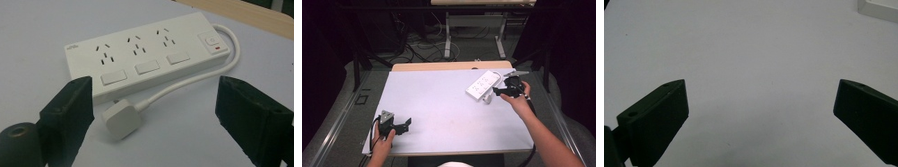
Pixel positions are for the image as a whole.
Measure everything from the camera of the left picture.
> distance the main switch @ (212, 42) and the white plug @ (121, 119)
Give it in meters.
0.165m.
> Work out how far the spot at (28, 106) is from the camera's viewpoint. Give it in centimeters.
23.2cm.
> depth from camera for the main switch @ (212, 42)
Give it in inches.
10.7in.
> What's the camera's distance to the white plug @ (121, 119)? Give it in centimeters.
20.5cm.
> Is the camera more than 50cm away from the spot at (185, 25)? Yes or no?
No.
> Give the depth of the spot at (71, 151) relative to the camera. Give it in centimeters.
7.4cm.
